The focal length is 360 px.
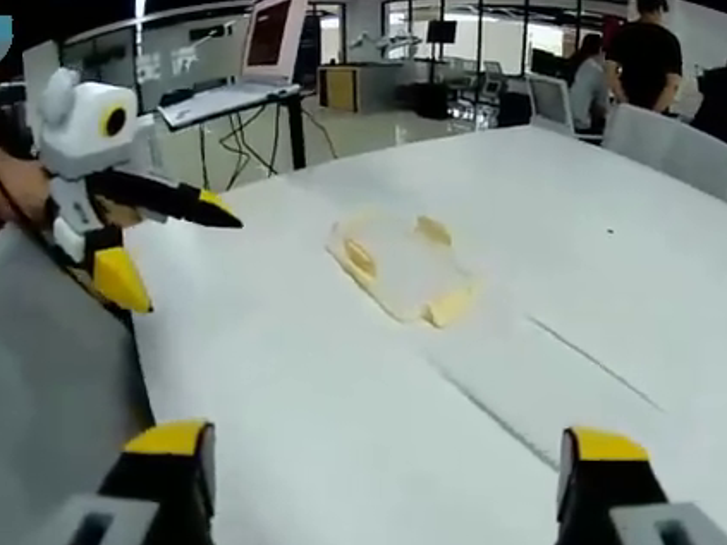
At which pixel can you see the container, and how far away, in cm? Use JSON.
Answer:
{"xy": [399, 267], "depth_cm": 38.7}

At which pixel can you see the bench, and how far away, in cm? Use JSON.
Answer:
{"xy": [552, 332], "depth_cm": 29.6}

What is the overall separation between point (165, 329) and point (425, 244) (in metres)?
0.302

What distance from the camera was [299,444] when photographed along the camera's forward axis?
0.222 m

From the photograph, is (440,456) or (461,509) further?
(440,456)

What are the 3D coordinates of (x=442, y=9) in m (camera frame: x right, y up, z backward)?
(1.110, 3.824, -4.146)

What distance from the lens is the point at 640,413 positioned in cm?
21.0

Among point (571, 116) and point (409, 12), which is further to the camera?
point (409, 12)

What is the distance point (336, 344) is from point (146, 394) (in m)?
0.173

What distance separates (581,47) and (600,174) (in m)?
1.823

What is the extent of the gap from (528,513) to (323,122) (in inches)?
170.05

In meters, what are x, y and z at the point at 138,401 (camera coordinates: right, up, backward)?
(-0.194, -0.113, -0.254)

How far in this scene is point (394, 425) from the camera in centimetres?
23.4

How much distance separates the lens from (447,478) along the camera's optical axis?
0.198m

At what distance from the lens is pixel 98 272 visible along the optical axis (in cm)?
18.9

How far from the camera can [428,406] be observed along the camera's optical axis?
24.6 cm

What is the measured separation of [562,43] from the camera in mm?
3566

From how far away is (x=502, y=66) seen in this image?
418.2 cm

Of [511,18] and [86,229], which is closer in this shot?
[86,229]
